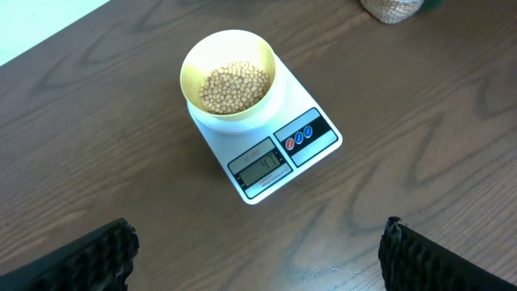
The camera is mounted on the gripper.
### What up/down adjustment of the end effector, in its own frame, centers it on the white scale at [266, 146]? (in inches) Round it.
3in down

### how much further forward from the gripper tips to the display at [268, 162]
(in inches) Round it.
9in

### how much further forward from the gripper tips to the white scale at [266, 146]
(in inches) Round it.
9in

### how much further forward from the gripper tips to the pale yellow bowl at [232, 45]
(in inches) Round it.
12in

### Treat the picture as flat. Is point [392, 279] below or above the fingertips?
below

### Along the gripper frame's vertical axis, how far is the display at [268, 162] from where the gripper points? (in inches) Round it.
4in down

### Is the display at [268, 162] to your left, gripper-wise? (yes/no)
no

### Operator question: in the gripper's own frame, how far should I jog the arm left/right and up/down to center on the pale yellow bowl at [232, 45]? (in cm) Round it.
4cm left / 4cm up

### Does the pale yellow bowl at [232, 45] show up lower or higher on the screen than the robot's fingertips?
higher

